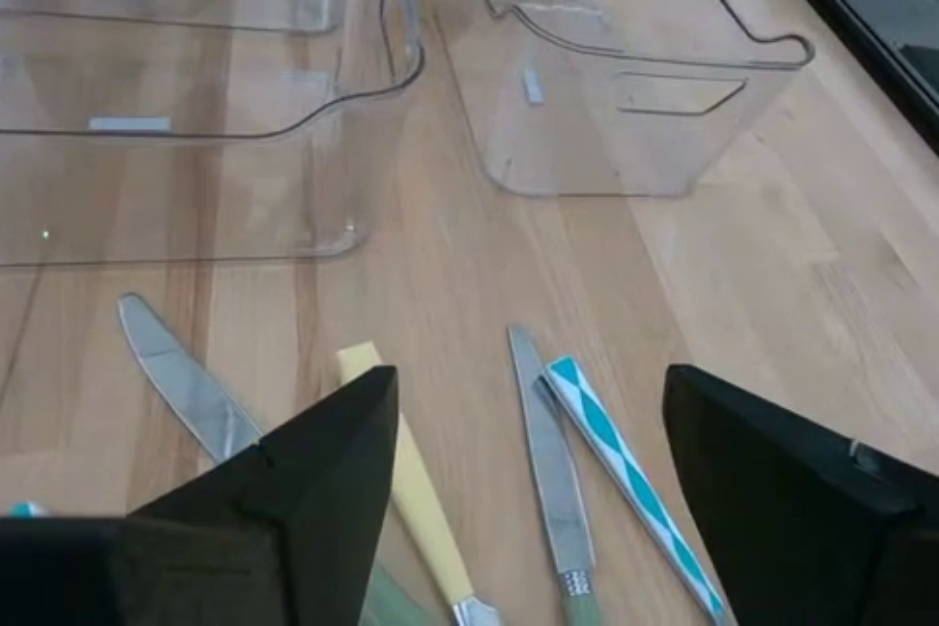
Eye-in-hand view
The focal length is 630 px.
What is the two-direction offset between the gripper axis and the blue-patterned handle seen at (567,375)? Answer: 3.4 centimetres right; 8.5 centimetres down
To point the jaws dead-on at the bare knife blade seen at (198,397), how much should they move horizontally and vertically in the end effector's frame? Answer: 12.0 centimetres left; 7.7 centimetres down
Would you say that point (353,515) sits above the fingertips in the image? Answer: no
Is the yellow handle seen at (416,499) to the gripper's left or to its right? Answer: left
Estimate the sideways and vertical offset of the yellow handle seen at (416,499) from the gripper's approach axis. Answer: 3.1 centimetres left; 10.9 centimetres down
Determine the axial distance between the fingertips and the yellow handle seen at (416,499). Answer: approx. 10.2 centimetres
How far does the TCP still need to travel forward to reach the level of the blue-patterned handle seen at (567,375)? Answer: approx. 15.6 centimetres
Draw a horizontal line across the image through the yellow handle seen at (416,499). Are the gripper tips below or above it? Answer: above
